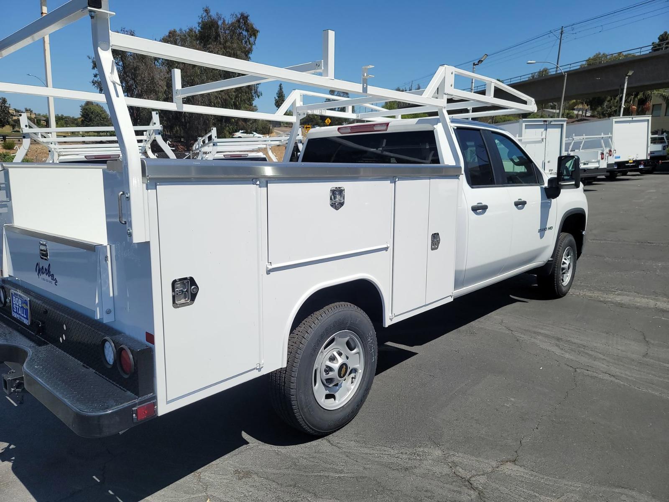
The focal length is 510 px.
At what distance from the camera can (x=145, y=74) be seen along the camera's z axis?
26.5m

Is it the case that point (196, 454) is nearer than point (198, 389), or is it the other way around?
point (198, 389)

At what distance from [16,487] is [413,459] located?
2329mm

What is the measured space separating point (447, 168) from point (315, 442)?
229 centimetres

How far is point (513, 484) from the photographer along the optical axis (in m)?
3.01

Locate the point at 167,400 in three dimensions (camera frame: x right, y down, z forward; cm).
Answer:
(-80, 71, 245)

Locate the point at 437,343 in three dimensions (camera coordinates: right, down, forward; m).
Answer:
(1.05, 0.94, 5.24)

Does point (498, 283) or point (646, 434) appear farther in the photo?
point (498, 283)

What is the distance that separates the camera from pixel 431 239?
4020mm

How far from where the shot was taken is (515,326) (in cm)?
573

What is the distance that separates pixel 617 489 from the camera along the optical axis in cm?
296

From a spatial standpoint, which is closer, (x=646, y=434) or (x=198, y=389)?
(x=198, y=389)

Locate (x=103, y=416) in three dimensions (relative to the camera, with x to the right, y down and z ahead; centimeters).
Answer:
(-103, 73, 228)

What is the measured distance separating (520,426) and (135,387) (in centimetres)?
264

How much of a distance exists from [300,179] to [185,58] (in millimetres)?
844

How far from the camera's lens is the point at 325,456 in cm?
325

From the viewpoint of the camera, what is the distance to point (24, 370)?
8.82ft

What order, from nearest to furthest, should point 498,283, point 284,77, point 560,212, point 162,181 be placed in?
1. point 162,181
2. point 284,77
3. point 560,212
4. point 498,283

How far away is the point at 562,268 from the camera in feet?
21.8

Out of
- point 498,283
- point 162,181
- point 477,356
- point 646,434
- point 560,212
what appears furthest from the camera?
point 498,283

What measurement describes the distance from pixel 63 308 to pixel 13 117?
6.76 m

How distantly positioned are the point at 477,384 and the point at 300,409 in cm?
185

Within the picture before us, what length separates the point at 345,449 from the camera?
3.33 m
